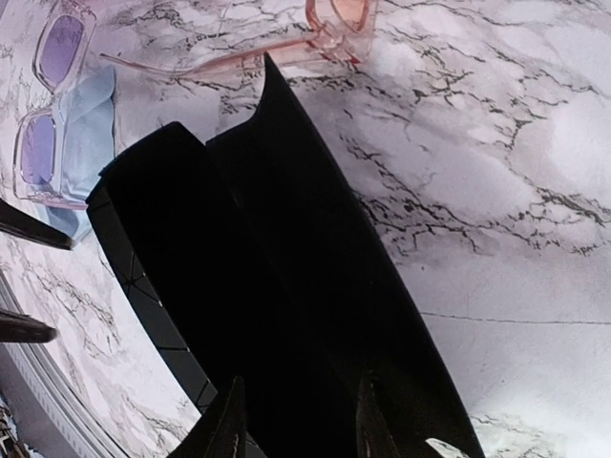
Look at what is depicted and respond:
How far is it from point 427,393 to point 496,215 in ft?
0.250

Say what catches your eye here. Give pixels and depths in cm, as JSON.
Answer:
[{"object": "lilac-framed sunglasses", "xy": [39, 151], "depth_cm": 22.2}, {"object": "black case", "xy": [286, 287], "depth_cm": 12.6}, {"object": "pink-lensed sunglasses", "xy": [335, 17], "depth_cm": 12.4}, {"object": "pale blue cloth", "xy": [89, 129], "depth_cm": 19.0}]

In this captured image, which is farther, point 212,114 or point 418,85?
point 212,114

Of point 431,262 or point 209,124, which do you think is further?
point 209,124

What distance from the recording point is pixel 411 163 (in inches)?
4.69

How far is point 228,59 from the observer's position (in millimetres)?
145

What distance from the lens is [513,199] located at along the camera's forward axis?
105 mm

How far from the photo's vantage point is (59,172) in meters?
0.207

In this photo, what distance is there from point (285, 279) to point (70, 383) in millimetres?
265

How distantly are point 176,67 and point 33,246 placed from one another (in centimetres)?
21.8

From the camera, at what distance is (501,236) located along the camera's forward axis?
0.108 meters

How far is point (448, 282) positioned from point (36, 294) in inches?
13.06

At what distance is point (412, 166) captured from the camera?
0.390ft

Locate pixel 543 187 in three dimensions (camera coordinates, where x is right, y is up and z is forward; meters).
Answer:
(0.093, 0.015, 0.100)

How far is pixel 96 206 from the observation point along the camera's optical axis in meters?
0.104

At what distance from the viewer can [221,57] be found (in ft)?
0.481

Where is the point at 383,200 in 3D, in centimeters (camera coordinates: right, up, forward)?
(3.3, 1.0, 12.4)

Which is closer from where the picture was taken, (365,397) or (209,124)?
(365,397)
